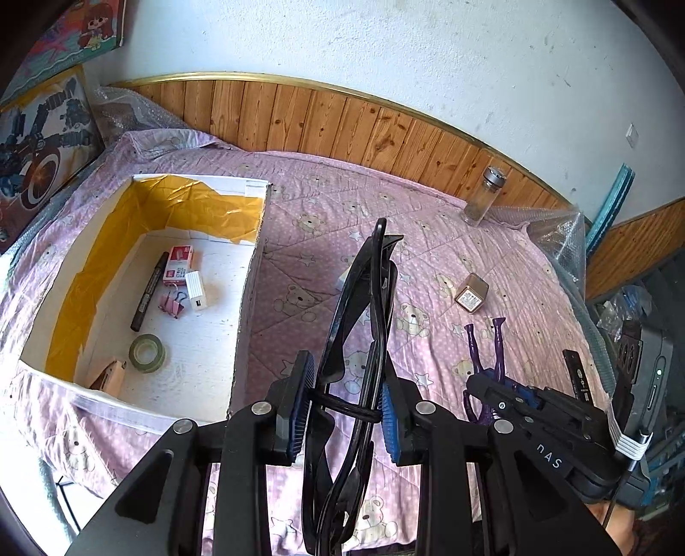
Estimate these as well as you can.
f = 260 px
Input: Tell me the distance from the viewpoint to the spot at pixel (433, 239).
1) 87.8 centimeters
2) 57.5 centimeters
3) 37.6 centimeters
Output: 2) 57.5 centimeters
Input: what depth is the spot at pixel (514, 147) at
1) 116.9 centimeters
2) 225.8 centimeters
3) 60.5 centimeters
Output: 3) 60.5 centimeters
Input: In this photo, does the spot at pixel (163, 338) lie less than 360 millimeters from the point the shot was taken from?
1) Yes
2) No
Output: 1) Yes
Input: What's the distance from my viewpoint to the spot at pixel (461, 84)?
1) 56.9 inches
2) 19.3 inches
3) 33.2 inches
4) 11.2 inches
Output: 2) 19.3 inches
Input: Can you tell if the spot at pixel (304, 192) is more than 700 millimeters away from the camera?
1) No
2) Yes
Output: 1) No
